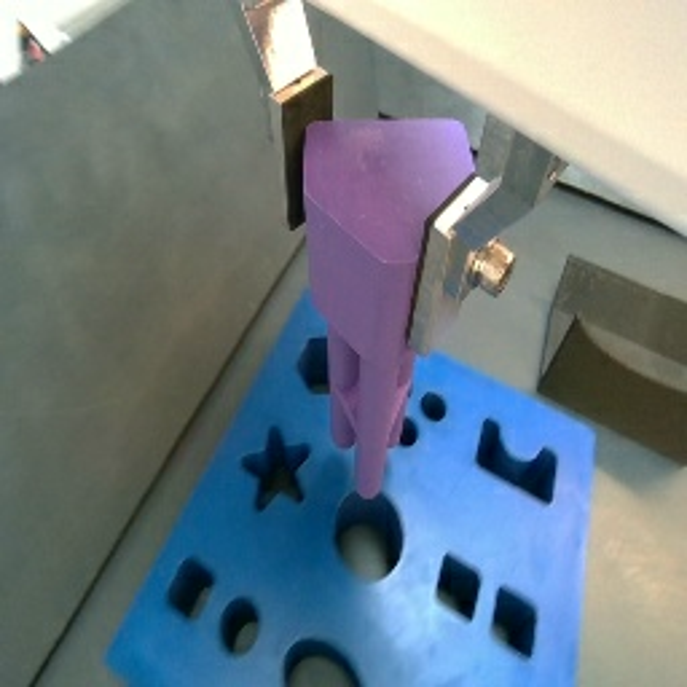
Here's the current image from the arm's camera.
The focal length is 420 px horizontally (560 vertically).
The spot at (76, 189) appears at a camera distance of 28.1 cm.
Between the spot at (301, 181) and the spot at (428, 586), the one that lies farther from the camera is the spot at (428, 586).
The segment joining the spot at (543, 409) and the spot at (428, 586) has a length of 13.1 cm.
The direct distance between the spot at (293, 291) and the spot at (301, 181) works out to 26.5 cm.
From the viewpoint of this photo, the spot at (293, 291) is 41.3 cm away.
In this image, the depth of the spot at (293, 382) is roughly 30.5 cm.
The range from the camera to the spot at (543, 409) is 29.8 cm.
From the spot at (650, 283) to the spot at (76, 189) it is 52.2 cm.
